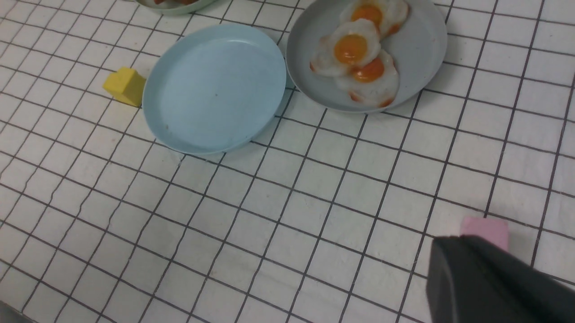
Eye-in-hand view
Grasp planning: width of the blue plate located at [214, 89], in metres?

0.187 m

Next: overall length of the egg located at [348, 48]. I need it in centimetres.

8.7 cm

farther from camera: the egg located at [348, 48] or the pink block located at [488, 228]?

The egg

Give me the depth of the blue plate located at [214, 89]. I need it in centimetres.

52.2 cm

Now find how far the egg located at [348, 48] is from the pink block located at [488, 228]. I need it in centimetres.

25.3 cm

